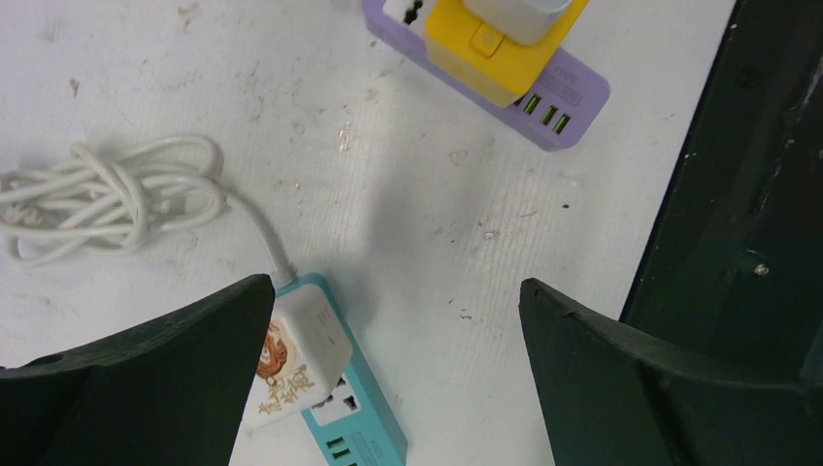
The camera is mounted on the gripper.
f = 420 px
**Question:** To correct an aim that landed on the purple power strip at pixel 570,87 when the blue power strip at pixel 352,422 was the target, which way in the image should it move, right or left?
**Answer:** left

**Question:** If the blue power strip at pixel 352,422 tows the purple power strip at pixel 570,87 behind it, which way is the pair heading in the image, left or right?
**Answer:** left

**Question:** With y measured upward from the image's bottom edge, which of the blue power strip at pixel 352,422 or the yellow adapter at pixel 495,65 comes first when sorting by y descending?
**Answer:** the yellow adapter

